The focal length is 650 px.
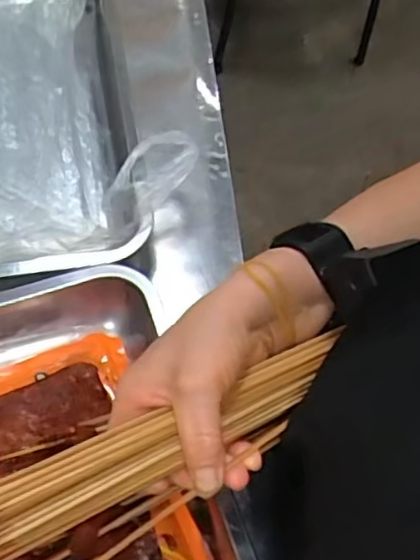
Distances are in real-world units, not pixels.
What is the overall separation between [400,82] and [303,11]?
28.3 cm

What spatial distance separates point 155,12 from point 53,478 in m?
0.506

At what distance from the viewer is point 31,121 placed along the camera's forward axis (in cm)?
57.7

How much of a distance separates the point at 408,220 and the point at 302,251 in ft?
0.257

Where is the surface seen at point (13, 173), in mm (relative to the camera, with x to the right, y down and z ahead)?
(-171, -93, 553)

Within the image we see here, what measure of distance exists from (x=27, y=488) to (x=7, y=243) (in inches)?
9.04

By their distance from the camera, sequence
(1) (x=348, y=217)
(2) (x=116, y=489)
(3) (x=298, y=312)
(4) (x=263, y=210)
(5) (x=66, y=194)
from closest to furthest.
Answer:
(2) (x=116, y=489) < (3) (x=298, y=312) < (1) (x=348, y=217) < (5) (x=66, y=194) < (4) (x=263, y=210)

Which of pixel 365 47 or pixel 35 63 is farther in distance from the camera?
pixel 365 47

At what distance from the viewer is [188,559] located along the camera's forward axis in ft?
1.314

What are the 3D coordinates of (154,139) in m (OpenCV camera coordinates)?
(-0.045, -0.112, 0.518)

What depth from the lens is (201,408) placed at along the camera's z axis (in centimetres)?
32.9

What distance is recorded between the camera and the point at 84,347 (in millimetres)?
481

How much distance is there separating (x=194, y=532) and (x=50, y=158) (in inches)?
12.80

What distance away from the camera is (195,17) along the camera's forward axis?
682 millimetres

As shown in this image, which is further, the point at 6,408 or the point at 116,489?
the point at 6,408

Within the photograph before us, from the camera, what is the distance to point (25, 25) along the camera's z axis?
0.642m

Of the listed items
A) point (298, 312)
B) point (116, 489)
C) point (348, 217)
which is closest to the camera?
point (116, 489)

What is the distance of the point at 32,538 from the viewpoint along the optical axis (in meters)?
0.313

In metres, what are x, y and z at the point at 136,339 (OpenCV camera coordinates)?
(-0.057, 0.046, 0.498)

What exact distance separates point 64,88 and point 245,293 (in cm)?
31.8

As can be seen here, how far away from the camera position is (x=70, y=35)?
1.974 feet

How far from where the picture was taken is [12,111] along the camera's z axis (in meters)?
0.586

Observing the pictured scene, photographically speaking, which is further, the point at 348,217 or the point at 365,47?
the point at 365,47
